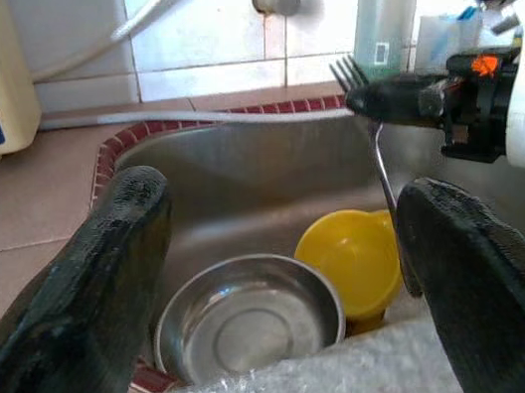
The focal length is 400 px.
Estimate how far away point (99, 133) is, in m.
0.410
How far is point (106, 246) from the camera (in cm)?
6.7
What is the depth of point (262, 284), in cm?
40.6
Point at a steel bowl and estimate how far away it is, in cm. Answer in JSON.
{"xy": [253, 312], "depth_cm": 38.9}
